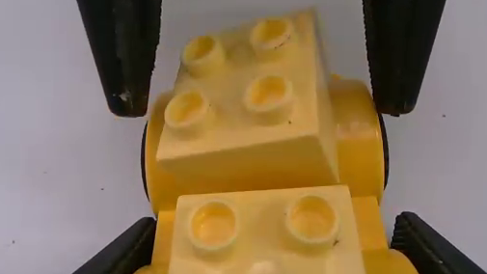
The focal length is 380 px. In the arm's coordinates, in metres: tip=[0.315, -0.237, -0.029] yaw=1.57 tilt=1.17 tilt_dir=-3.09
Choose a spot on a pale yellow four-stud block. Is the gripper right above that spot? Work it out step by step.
Pale yellow four-stud block: at (262, 253)
Going straight down, the gripper lands at: (277, 237)
Offset right in the picture ~ 0.001 m
Offset up in the picture ~ -0.015 m
Picture right, in the arm's axes = (cos(yaw), sin(yaw)) = (cos(1.57), sin(1.57)) = (0.001, 1.000)
Picture up, in the arm's axes = (-sin(yaw), cos(yaw)) = (-1.000, 0.001)
Move = offset right * picture right + offset up * picture up = 0.001 * (0.001, 1.000) + (-0.015) * (-1.000, 0.001) = (0.015, 0.001) m
Target = tip + move = (0.315, -0.237) + (0.015, 0.001) = (0.330, -0.236) m
Length of the move = sqrt(0.015**2 + 0.001**2) = 0.015 m
Lined up (within 0.02 m)? 0.015 < 0.02, so yes
